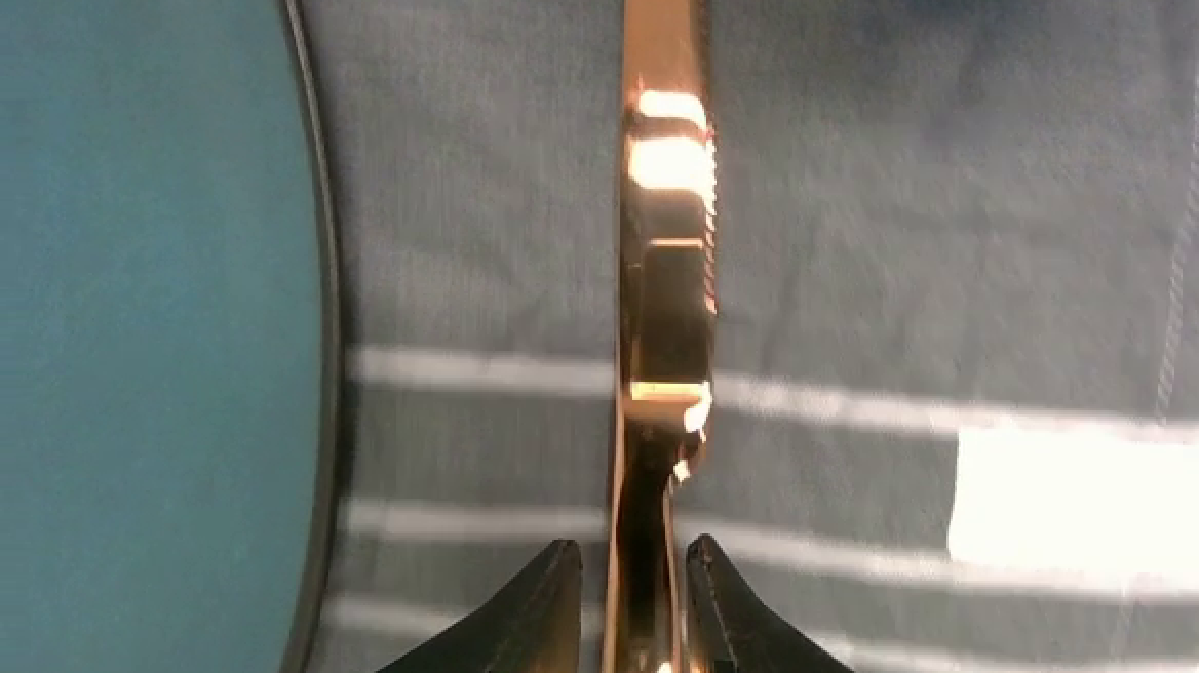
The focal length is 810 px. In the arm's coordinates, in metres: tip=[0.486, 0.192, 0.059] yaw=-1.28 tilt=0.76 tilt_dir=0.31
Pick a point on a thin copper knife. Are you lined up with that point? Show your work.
Thin copper knife: pixel (668, 148)
Spot straight below the gripper: (632, 552)
Error right in the image ≈ 0.007 m
Error up in the image ≈ 0.070 m
Image right, in the arm's axes = (cos(yaw), sin(yaw)) = (cos(-1.28), sin(-1.28)) = (0.287, -0.958)
Image up, in the arm's axes = (-sin(yaw), cos(yaw)) = (0.958, 0.287)
Move = error right × image right + error up × image up = 0.007 × (0.287, -0.958) + 0.070 × (0.958, 0.287) = (0.069, 0.013) m
New position = tip + move = (0.486, 0.192) + (0.069, 0.013) = (0.555, 0.205) m
Length of the move = √(0.069² + 0.013²) = 0.070 m
Lined up (within 0.02 m)? 0.070 ≥ 0.02, so no
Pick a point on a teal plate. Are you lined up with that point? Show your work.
Teal plate: pixel (171, 317)
Spot straight below the gripper: (632, 552)
Error right in the image ≈ -0.081 m
Error up in the image ≈ 0.044 m
Image right, in the arm's axes = (cos(yaw), sin(yaw)) = (cos(-1.28), sin(-1.28)) = (0.287, -0.958)
Image up, in the arm's axes = (-sin(yaw), cos(yaw)) = (0.958, 0.287)
Move = error right × image right + error up × image up = -0.081 × (0.287, -0.958) + 0.044 × (0.958, 0.287) = (0.019, 0.090) m
New position = tip + move = (0.486, 0.192) + (0.019, 0.090) = (0.505, 0.282) m
Length of the move = √(0.019² + 0.090²) = 0.092 m
Lined up (within 0.02 m)? 0.092 ≥ 0.02, so no
